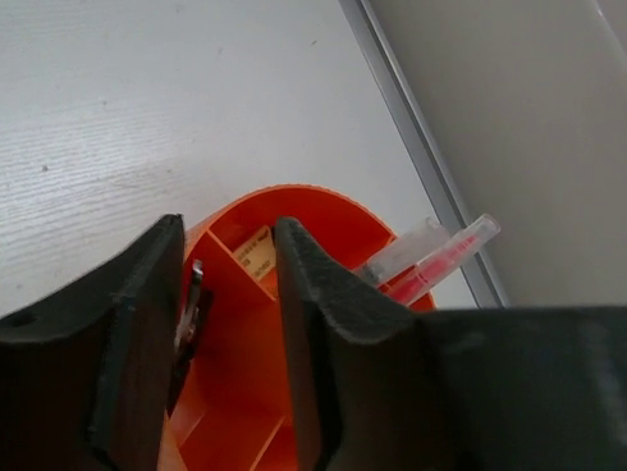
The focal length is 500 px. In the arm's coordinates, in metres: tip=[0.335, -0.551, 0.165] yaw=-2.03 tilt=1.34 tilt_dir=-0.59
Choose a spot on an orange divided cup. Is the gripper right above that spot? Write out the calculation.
Orange divided cup: at (229, 423)
Going straight down, the gripper lands at: (103, 298)
Offset right in the picture ~ 0.042 m
Offset up in the picture ~ -0.058 m
Picture right, in the arm's axes = (cos(yaw), sin(yaw)) = (cos(-2.03), sin(-2.03)) = (-0.443, -0.896)
Picture up, in the arm's axes = (-sin(yaw), cos(yaw)) = (0.896, -0.443)
Move = offset right * picture right + offset up * picture up = 0.042 * (-0.443, -0.896) + (-0.058) * (0.896, -0.443) = (-0.071, -0.012) m
Goal = tip + move = (0.335, -0.551) + (-0.071, -0.012) = (0.264, -0.563) m
Length of the move = sqrt((-0.071)**2 + (-0.012)**2) = 0.072 m
Lined up (within 0.02 m)? 0.072 >= 0.02, so no
